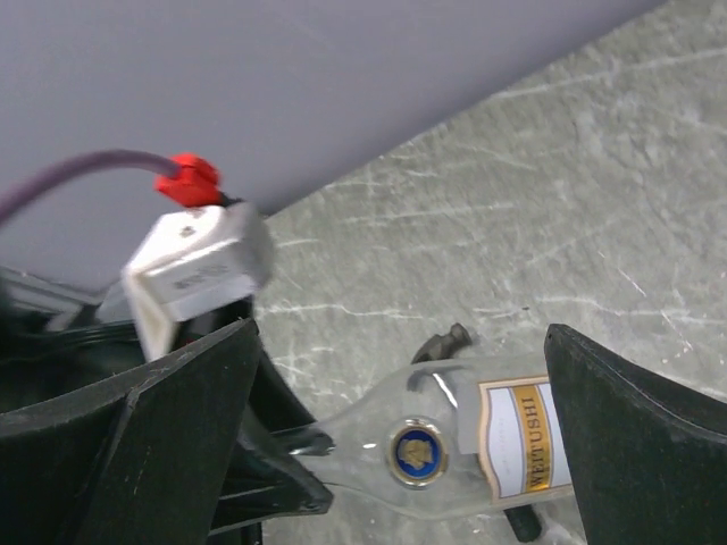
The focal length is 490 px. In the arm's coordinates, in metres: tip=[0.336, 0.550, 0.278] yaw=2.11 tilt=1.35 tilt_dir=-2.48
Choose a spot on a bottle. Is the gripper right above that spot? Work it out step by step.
Bottle: at (443, 445)
Where the gripper would land: (531, 408)
Error right in the image: about -0.041 m
Error up in the image: about -0.020 m
Image right, in the arm's axes = (cos(yaw), sin(yaw)) = (cos(2.11), sin(2.11)) = (-0.513, 0.858)
Image up, in the arm's axes = (-sin(yaw), cos(yaw)) = (-0.858, -0.513)
Move = error right * image right + error up * image up = -0.041 * (-0.513, 0.858) + (-0.020) * (-0.858, -0.513) = (0.038, -0.025) m
New position = tip + move = (0.336, 0.550) + (0.038, -0.025) = (0.374, 0.525) m
Distance to move = sqrt(0.038^2 + (-0.025)^2) = 0.045 m
Lined up (within 0.02 m)? 0.045 >= 0.02, so no
